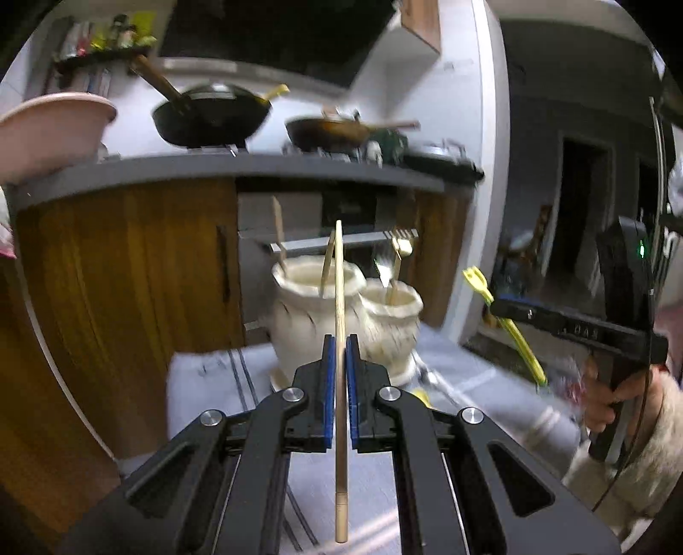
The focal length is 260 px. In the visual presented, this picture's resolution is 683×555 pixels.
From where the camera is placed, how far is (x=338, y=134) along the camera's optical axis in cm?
77.7

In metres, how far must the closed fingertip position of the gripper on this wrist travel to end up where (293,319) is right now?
0.100

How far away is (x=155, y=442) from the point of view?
0.468m

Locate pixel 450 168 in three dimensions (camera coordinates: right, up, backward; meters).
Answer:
(0.402, 0.398, -0.821)

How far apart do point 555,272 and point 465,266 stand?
9.546 feet

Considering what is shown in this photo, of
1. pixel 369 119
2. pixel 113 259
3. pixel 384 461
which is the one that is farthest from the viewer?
pixel 369 119

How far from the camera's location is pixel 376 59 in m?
1.119

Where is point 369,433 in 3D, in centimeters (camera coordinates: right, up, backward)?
(0.9, -4.5, -6.7)

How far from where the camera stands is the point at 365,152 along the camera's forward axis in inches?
46.21

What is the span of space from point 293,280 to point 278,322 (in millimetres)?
50

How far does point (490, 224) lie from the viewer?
1.058 meters

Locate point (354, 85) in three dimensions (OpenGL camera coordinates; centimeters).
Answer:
(8.8, 103.9, -112.3)

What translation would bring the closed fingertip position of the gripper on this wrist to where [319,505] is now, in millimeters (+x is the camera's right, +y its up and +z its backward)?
(-15, -157, -31)

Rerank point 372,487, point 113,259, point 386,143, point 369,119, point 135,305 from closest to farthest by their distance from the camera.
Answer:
point 372,487, point 113,259, point 135,305, point 386,143, point 369,119

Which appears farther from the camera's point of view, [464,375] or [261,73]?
[261,73]

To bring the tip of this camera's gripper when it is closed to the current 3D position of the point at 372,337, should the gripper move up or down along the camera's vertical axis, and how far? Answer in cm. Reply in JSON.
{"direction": "down", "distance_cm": 2.4}

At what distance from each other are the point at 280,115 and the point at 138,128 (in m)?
0.606

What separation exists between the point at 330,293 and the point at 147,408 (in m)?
0.573

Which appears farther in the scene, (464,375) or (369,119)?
(369,119)

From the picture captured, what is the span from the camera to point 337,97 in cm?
108.0

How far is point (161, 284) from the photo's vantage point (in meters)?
0.408

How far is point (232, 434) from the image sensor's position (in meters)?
0.067

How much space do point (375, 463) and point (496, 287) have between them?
1.549 m

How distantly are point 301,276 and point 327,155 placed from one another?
726 mm

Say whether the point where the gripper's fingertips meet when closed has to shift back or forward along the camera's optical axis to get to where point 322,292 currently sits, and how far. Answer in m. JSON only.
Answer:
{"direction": "forward", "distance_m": 0.081}

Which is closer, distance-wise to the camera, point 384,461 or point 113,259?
point 384,461

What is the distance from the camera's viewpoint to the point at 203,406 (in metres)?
0.248
